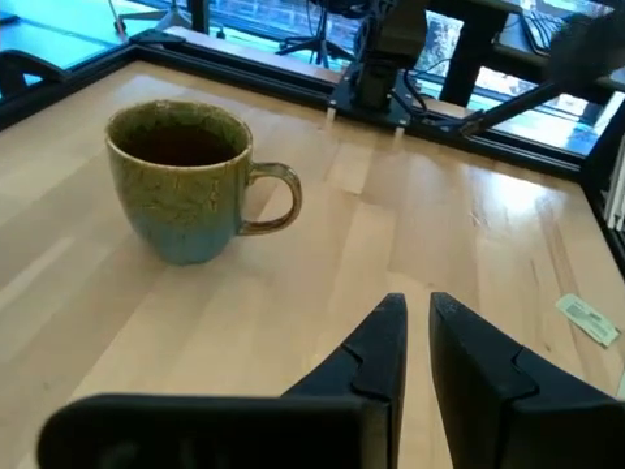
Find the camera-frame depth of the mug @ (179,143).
0.356 m.
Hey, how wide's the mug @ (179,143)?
0.103 m.
